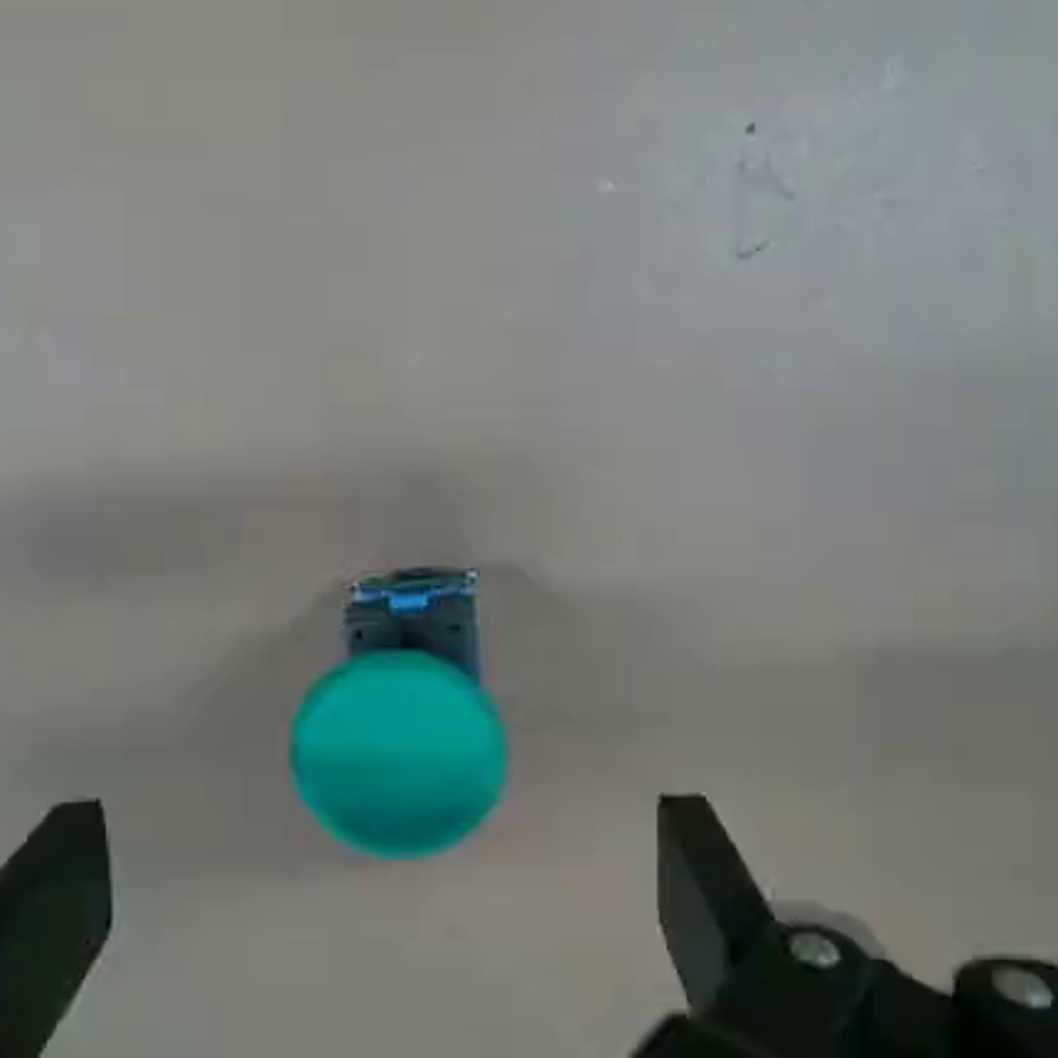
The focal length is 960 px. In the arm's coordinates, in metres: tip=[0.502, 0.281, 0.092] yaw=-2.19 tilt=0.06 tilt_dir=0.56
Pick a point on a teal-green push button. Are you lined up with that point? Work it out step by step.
Teal-green push button: at (399, 736)
Where the gripper would land: (398, 776)
Offset right in the image ≈ 0.001 m
Offset up in the image ≈ 0.007 m
Image right, in the arm's axes = (cos(yaw), sin(yaw)) = (cos(-2.19), sin(-2.19)) = (-0.580, -0.814)
Image up, in the arm's axes = (-sin(yaw), cos(yaw)) = (0.814, -0.580)
Move = offset right × image right + offset up × image up = 0.001 × (-0.580, -0.814) + 0.007 × (0.814, -0.580) = (0.005, -0.005) m
Goal = tip + move = (0.502, 0.281) + (0.005, -0.005) = (0.507, 0.276) m
Distance to move = √(0.005² + (-0.005)²) = 0.007 m
Lined up (within 0.02 m)? 0.007 < 0.02, so yes
